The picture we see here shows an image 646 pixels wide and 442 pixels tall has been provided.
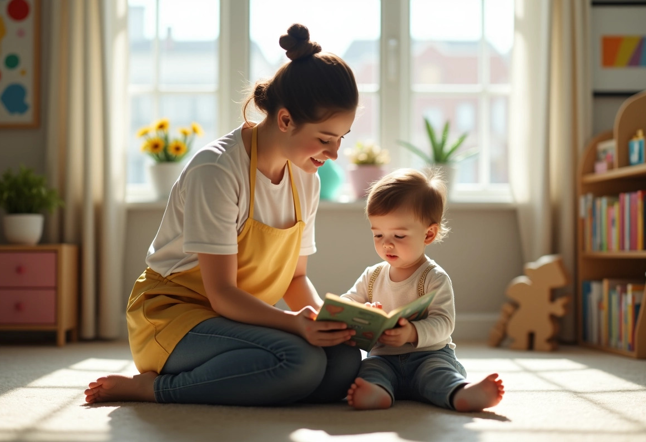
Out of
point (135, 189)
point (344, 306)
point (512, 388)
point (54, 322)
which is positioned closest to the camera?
point (344, 306)

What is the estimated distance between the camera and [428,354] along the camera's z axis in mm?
1575

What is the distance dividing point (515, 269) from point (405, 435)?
2.15m

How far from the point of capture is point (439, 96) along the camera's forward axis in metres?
3.38

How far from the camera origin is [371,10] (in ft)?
11.0

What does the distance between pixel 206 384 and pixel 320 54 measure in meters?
0.75

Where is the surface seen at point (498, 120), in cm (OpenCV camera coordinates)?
(86, -50, 340)

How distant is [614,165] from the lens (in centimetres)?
275

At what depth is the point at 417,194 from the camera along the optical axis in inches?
64.1

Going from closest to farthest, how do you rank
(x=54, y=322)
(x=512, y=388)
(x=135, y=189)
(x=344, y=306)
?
(x=344, y=306) < (x=512, y=388) < (x=54, y=322) < (x=135, y=189)

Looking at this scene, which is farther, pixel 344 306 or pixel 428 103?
pixel 428 103

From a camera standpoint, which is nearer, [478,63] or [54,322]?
[54,322]

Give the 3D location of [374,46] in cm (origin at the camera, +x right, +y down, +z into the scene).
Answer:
(25, -85, 337)

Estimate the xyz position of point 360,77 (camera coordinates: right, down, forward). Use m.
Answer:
(0.18, -0.71, 3.39)

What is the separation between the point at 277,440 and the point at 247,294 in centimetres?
39

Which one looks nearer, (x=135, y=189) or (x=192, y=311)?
(x=192, y=311)

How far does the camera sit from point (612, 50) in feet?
10.5

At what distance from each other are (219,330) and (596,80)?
2438 mm

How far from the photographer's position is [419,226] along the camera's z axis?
163cm

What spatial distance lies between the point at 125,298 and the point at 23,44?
4.16 feet

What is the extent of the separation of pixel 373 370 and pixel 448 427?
291 mm

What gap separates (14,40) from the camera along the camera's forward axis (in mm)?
3184

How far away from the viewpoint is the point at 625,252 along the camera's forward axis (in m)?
2.64
